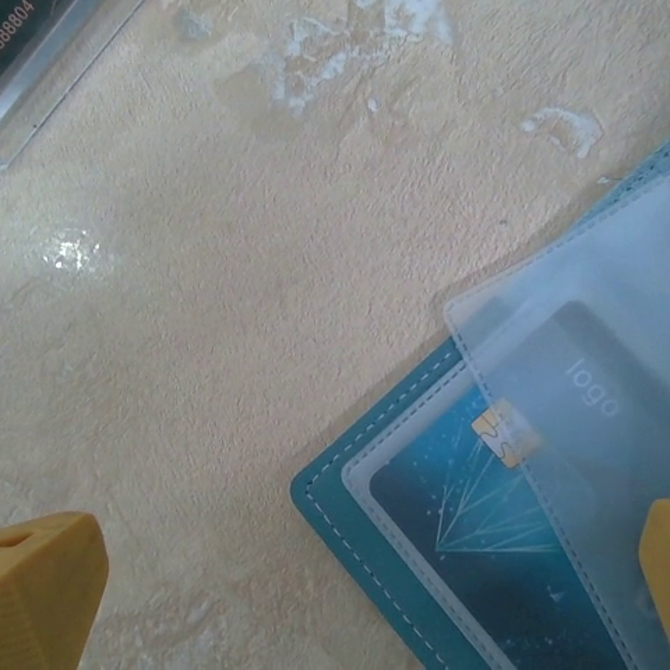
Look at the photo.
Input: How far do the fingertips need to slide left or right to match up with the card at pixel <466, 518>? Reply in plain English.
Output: For the card at pixel <466, 518>: 1.9 cm right.
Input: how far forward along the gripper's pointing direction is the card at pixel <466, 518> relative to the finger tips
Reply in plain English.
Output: The card at pixel <466, 518>: 0.9 cm.
